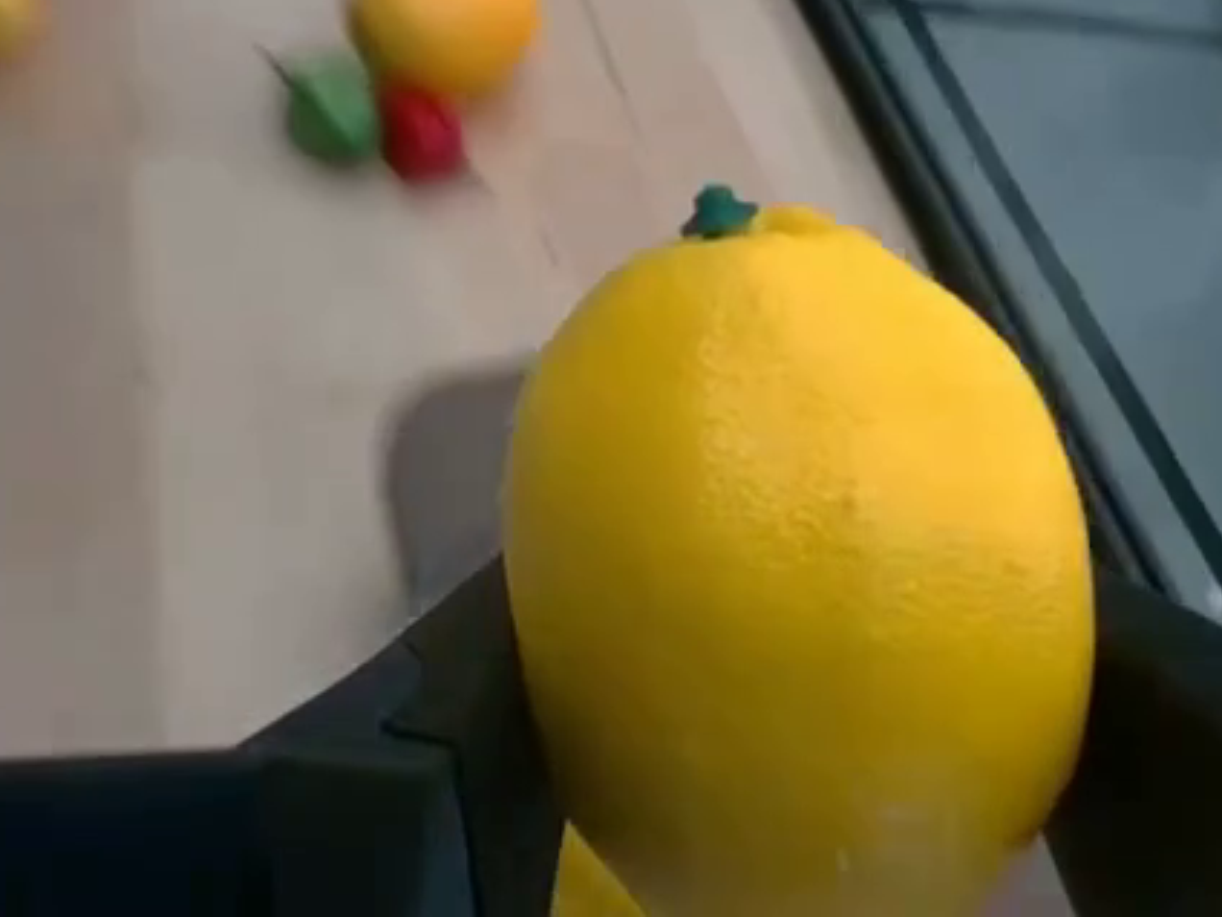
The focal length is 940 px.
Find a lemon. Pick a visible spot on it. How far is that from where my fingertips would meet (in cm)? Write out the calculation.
Where the fingertips would meet: pixel (793, 565), depth ≈ 10.9 cm
Lemon: pixel (799, 572), depth ≈ 6.7 cm
Ahead = object depth − fingertip depth = 6.7 − 10.9 = -4.2 cm
Right of the fingertips ≈ -0.4 cm
Down from the fingertips ≈ -0.7 cm
Total distance = √(ahead² + right² + down²) = √((-4.2)² + (-0.4)² + (-0.7)²) = 4.3 cm
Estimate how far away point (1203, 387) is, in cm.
175.6
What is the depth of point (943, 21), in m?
2.106
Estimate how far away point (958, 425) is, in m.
0.072
